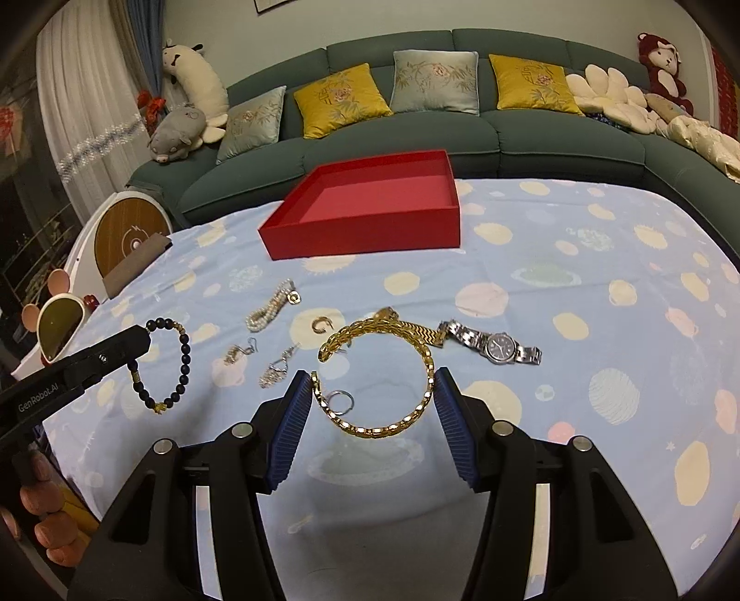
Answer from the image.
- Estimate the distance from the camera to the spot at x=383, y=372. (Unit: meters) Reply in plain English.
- Looks like 0.21 m.
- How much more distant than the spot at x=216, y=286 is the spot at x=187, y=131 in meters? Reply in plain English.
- The spot at x=187, y=131 sits 0.69 m further back.
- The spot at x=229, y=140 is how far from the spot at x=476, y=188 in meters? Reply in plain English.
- My estimate is 1.43 m.
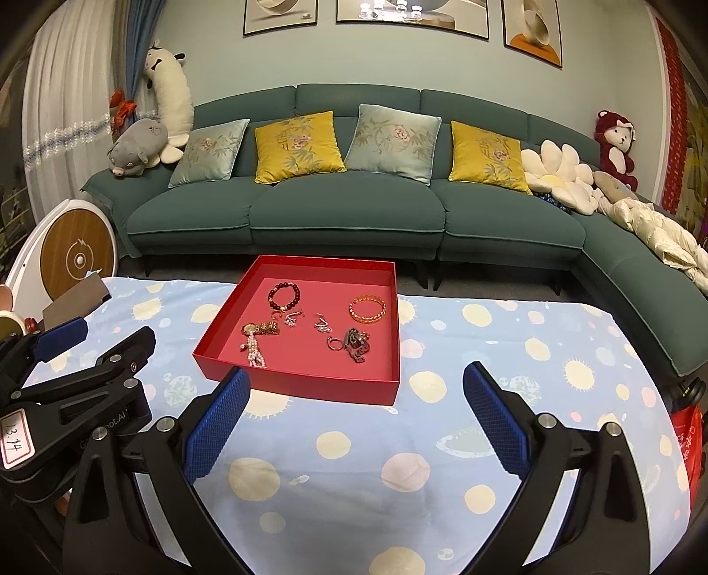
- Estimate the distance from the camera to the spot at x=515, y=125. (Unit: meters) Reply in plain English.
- Looks like 1.20 m.
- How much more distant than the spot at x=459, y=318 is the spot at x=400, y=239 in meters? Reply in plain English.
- The spot at x=400, y=239 sits 0.51 m further back.
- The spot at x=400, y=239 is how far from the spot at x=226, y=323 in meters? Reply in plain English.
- My estimate is 0.69 m.
